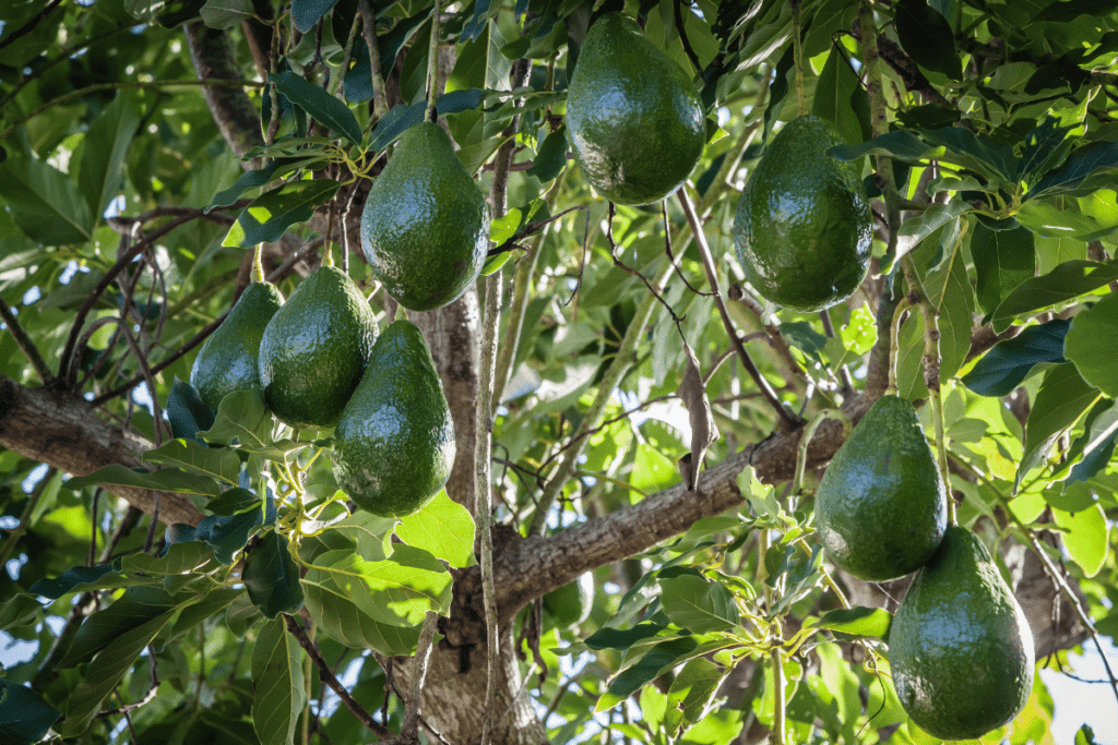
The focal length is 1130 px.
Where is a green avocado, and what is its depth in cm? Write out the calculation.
Pixel: (803, 221)
Edges: (803, 117), (805, 309)
Apparent size = √((805 - 803)² + (309 - 117)²) = 192 px
Physical size ≈ 10.0 cm
Depth = focal length × physical size / apparent size = 1130 × 10.0 / 192 = 58.9 cm
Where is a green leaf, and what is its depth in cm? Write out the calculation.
Pixel: (147, 480)
Edges: (66, 481), (221, 487)
Apparent size = √((221 - 66)² + (487 - 481)²) = 155 px
Physical size ≈ 9.2 cm
Depth = focal length × physical size / apparent size = 1130 × 9.2 / 155 = 67.1 cm
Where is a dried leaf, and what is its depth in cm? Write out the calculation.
Pixel: (697, 419)
Edges: (685, 339), (697, 487)
Apparent size = √((697 - 685)² + (487 - 339)²) = 148 px
Physical size ≈ 10.0 cm
Depth = focal length × physical size / apparent size = 1130 × 10.0 / 148 = 76.4 cm
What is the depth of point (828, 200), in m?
0.579
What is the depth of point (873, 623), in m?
0.747
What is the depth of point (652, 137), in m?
0.578
